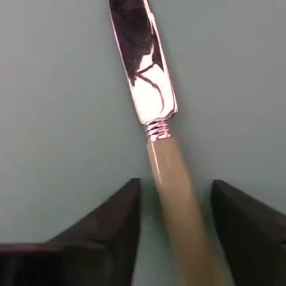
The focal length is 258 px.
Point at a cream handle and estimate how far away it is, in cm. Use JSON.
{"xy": [175, 207], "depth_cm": 9.9}
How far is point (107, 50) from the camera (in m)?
0.110
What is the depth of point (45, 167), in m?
0.106
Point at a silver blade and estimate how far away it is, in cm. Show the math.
Pixel: (147, 71)
Edge pixels: (123, 63), (162, 53)
Size in the image = √((162 - 123)² + (63 - 53)²) = 40 px
Actual size ≈ 1.7 cm
Depth = focal length × actual size / size in the image = 258 × 1.7 / 40 = 11.0 cm
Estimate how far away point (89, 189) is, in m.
0.105
